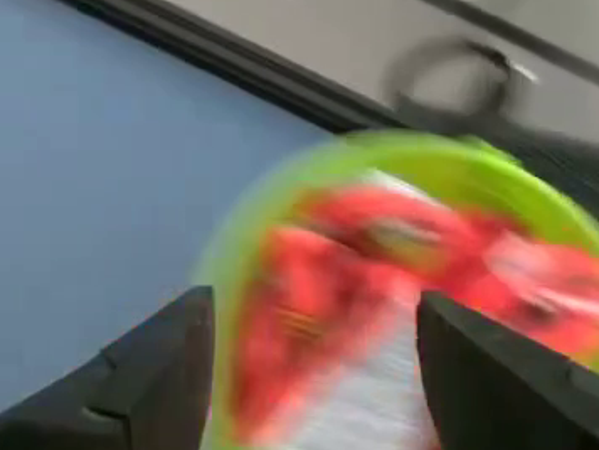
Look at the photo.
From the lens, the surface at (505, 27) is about 1.450 m away.
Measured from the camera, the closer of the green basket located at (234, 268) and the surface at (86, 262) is the green basket located at (234, 268).
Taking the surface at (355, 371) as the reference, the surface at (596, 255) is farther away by 0.035 m.
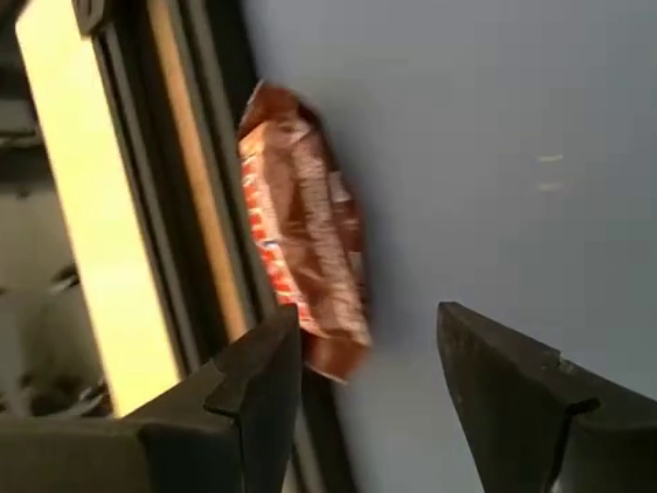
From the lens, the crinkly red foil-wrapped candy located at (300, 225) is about 0.135 m away.
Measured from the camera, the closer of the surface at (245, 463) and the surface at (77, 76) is the surface at (245, 463).
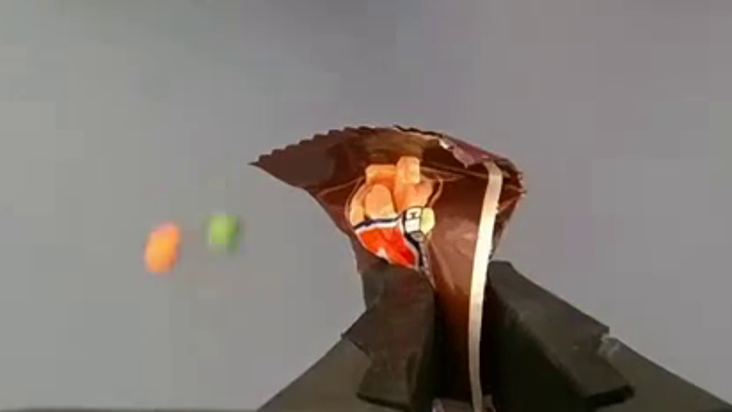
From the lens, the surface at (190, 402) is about 0.256 m away.
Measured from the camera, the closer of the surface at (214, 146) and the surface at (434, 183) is the surface at (434, 183).
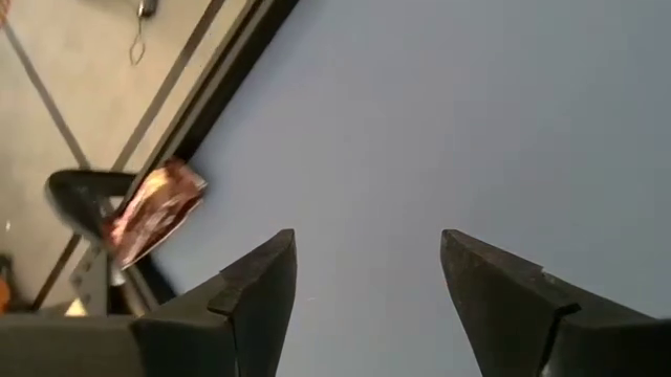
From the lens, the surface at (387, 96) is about 0.194 m away.
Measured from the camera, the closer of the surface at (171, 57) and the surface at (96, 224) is the surface at (96, 224).
